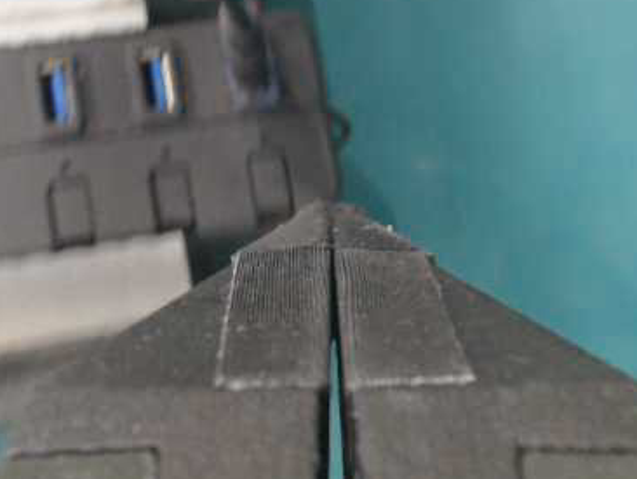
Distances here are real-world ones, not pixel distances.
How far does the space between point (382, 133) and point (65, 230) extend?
101 mm

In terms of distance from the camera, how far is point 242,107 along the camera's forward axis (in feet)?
0.776

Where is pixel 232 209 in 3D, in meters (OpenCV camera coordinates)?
(-0.018, -0.006, 0.233)

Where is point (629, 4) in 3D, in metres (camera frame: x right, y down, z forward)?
(0.086, -0.065, 0.312)

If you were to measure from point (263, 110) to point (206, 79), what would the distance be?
0.046 ft

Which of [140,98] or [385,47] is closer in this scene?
[140,98]

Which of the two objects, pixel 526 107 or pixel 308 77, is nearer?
pixel 308 77

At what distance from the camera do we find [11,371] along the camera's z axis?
227 millimetres

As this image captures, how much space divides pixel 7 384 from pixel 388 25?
0.142m

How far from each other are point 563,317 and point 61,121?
13.8cm

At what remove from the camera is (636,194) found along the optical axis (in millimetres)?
300

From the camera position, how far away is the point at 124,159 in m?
0.232

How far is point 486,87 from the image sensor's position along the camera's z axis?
0.303 meters

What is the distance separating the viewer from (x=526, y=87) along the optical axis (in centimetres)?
30.4

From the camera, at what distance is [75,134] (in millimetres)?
232

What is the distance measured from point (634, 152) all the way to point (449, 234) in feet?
0.184

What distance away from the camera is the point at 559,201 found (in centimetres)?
29.8

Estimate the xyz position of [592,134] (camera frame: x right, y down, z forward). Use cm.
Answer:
(7.4, -2.8, 30.3)

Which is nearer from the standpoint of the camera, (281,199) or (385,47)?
(281,199)

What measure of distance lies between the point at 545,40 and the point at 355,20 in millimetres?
52

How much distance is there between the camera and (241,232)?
0.235 meters
